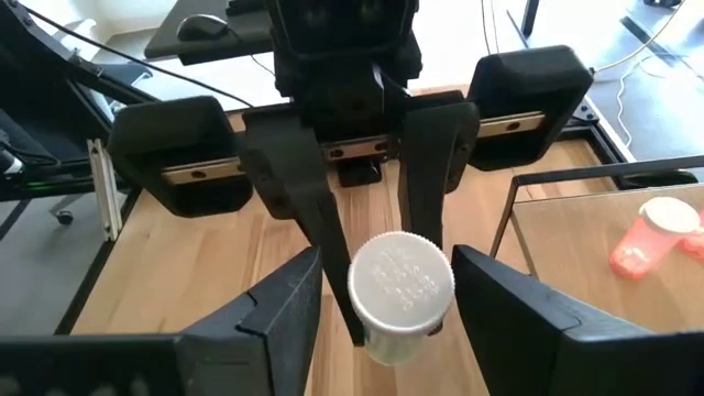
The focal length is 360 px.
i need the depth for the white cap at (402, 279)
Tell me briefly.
Looking through the camera, the white cap at (402, 279) is about 9 centimetres away.

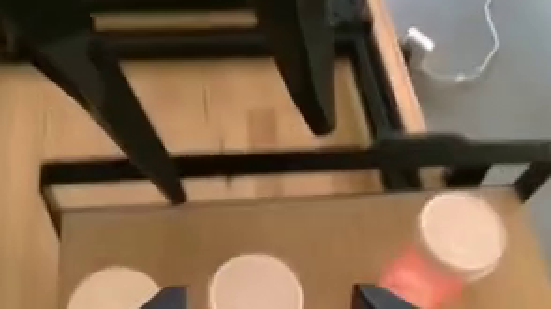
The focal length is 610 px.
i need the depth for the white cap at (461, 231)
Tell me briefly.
Looking through the camera, the white cap at (461, 231) is about 18 centimetres away.

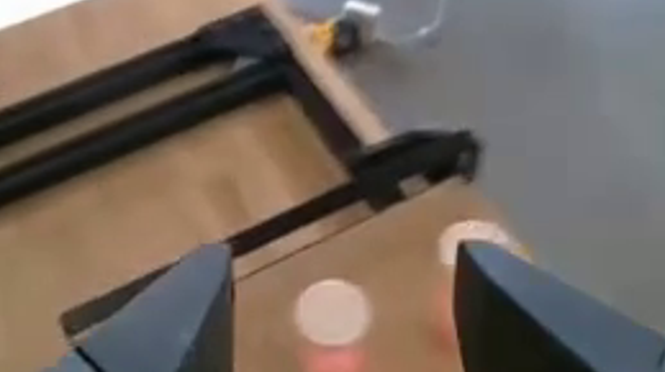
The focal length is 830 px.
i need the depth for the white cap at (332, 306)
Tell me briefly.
Looking through the camera, the white cap at (332, 306) is about 30 centimetres away.

